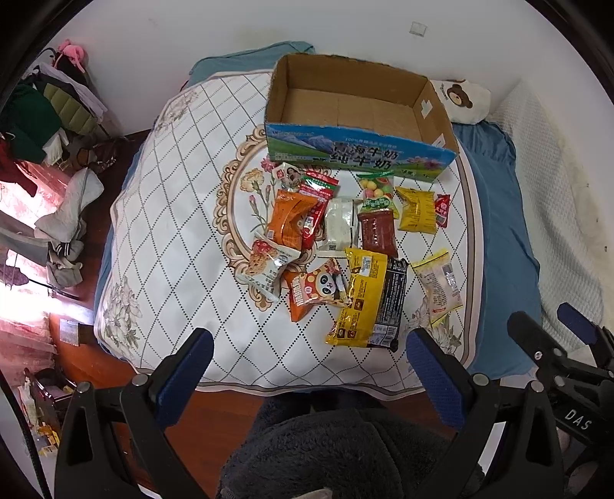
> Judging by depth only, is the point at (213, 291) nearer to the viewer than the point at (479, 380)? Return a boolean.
false
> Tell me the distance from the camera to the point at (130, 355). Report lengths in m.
0.312 m
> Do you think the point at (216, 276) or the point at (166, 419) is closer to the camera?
the point at (166, 419)
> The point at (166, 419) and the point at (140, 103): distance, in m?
2.133 m
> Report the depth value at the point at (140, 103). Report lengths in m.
1.156 m
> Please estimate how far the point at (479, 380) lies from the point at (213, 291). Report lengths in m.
0.327 m
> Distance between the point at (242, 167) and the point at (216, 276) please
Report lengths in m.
0.186 m
